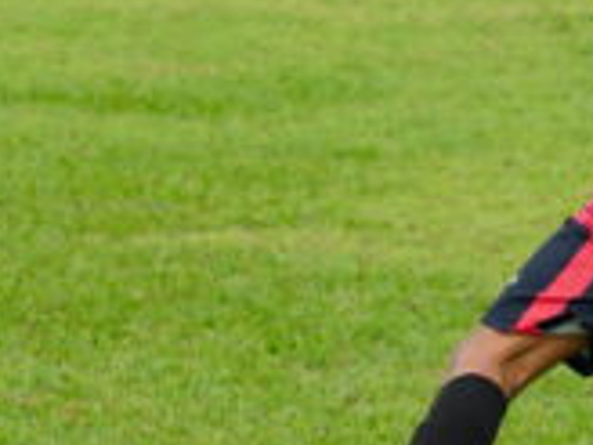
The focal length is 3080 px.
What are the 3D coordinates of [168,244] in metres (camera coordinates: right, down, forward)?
(-0.39, 0.07, 9.44)

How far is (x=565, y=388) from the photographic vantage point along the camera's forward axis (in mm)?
7795

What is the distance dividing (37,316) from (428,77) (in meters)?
4.12

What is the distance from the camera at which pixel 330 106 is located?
11.7 metres

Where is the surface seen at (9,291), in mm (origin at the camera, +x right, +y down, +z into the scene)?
(-824, 197, 8818)

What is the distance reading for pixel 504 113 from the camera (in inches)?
456

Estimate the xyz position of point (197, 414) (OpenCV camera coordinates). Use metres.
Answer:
(-0.24, 0.47, 7.53)

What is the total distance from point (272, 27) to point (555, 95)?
1940mm

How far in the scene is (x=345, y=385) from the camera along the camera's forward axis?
25.8ft

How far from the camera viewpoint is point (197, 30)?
13405 mm

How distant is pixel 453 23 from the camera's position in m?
13.6

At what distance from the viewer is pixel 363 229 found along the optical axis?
9.72m

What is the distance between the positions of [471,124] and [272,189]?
1.37 metres

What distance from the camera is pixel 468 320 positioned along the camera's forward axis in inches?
338

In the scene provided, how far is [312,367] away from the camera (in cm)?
806
